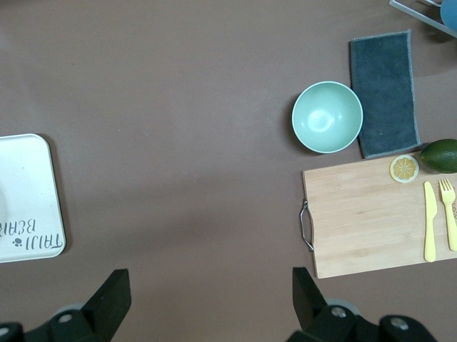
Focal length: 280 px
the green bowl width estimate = 13.0 cm
